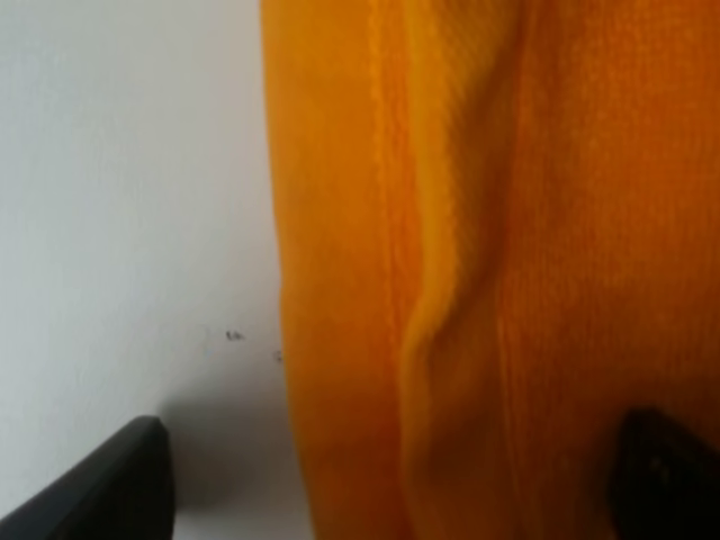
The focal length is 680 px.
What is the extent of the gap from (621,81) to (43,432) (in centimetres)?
11.6

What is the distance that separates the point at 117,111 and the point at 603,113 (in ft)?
0.262

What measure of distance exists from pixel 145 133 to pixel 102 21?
19 mm

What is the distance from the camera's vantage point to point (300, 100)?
4.21 inches

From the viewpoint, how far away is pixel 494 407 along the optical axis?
11.1 centimetres

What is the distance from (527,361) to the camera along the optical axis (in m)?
0.110

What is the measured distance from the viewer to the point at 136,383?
0.414 ft

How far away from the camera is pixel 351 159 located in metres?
0.106

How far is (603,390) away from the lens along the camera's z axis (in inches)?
4.39

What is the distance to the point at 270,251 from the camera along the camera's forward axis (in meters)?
0.125

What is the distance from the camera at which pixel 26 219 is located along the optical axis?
4.77 inches

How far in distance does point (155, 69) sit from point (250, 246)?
3.4cm

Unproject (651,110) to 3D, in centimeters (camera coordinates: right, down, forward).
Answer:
(4.4, -2.4, 10.4)

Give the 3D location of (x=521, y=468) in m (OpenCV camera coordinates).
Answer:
(0.027, 0.033, 0.114)

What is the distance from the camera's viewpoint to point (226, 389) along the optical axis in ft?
0.417

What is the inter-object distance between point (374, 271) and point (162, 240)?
41 millimetres

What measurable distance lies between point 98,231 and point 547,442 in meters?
0.085

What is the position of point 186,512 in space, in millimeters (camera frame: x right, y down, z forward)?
(-32, 45, 128)
